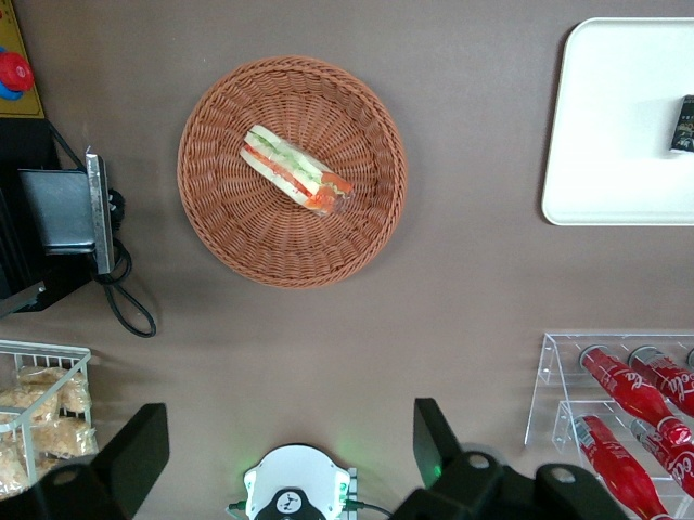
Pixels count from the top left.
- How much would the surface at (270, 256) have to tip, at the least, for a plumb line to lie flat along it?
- 42°
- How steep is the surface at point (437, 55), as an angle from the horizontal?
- 0°
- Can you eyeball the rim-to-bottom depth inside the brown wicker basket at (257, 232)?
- 4.6 cm
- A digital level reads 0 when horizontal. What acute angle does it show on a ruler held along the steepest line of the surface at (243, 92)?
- 54°
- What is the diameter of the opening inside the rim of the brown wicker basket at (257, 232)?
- 27.5 cm
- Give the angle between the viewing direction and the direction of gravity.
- 18°
